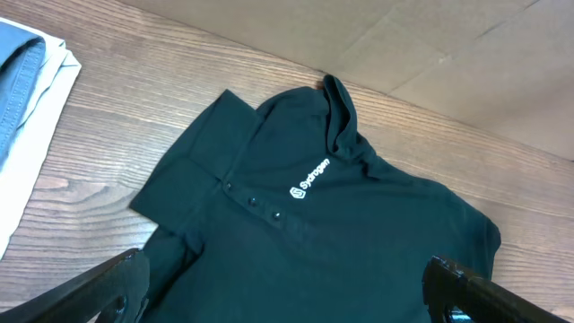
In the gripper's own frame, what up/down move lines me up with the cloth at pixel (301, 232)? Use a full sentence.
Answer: For the arm to point straight at the cloth at pixel (301, 232), its up/down shift in the end effector's frame is 202 mm down.
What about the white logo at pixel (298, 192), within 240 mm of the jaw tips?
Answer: nope
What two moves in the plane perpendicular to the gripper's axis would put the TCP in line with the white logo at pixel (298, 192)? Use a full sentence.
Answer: The sideways and vertical offset from the gripper's axis to the white logo at pixel (298, 192) is 15 mm right and 155 mm down.
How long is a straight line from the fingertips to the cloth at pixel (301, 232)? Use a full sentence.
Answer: The separation between the fingertips and the cloth at pixel (301, 232) measures 329 mm.
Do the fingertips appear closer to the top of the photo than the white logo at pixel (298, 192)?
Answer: Nope.
